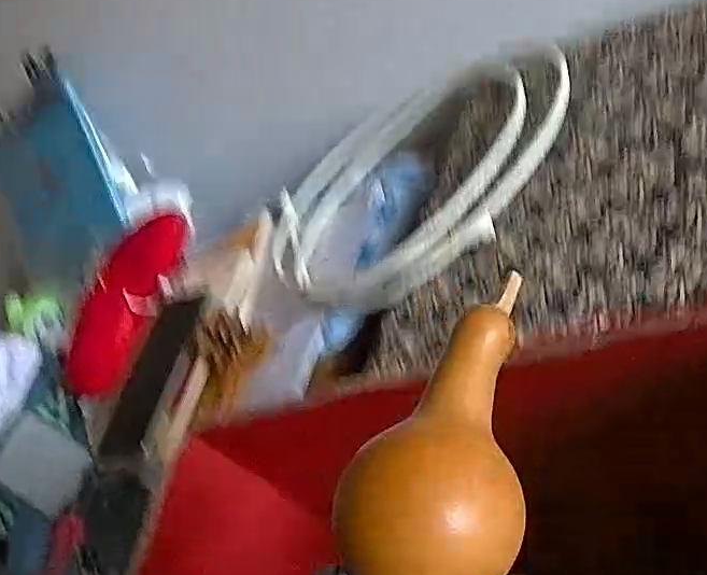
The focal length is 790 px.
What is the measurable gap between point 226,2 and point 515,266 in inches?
15.33

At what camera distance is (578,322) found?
40.8cm

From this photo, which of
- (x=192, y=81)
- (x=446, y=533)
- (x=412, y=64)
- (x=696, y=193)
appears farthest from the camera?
(x=192, y=81)

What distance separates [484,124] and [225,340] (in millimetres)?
261

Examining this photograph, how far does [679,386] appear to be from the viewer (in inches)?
8.78

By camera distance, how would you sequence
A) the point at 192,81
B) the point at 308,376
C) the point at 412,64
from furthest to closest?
the point at 192,81
the point at 412,64
the point at 308,376

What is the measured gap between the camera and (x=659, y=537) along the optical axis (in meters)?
0.28

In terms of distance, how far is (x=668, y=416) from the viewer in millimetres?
236

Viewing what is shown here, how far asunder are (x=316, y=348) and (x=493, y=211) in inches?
6.38

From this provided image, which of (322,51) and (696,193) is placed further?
(322,51)

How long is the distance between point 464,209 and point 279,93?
1.044ft

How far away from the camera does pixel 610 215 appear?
0.44m

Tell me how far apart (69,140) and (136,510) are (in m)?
0.41

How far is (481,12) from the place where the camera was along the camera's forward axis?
608 mm

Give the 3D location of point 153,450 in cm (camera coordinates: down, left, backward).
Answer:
(12.4, 15.9, -61.0)

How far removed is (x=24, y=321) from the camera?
1.01 m

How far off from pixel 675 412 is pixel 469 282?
260mm

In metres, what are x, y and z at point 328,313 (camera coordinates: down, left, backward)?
(0.019, 0.018, -0.583)

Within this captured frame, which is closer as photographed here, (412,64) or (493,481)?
(493,481)

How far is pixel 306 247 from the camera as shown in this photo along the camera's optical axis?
0.67 meters

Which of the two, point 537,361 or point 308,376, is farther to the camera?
point 308,376

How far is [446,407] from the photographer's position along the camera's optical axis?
0.440ft

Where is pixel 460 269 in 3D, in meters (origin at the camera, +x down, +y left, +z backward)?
(-0.012, -0.067, -0.504)
